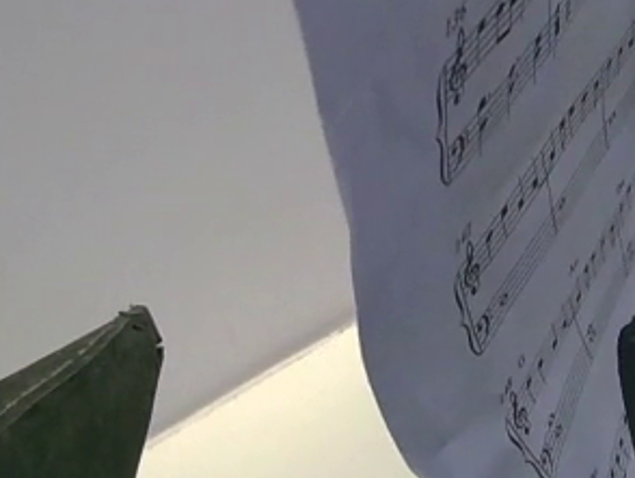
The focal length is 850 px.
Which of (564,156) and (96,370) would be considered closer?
(96,370)

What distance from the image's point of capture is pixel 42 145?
64.9 cm

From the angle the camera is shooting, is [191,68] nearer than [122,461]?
No

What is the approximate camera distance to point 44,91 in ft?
2.068

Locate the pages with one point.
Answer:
(595, 135)

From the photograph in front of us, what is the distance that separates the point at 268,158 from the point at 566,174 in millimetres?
619

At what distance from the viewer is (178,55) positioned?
0.674 meters

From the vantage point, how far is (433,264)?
12.9cm

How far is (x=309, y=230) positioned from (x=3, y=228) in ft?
0.942

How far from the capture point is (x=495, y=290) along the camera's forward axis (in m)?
0.148

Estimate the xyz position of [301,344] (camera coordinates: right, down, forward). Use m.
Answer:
(-0.015, 0.112, 0.909)

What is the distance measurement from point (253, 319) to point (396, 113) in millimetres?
749

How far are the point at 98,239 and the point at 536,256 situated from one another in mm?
594

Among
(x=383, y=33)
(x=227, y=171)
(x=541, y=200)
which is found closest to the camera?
(x=383, y=33)

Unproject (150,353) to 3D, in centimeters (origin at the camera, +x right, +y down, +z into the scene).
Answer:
(-2.9, 2.0, 15.1)

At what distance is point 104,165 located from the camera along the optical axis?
0.683 meters

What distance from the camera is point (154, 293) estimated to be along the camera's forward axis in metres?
0.768

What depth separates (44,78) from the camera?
0.626 meters
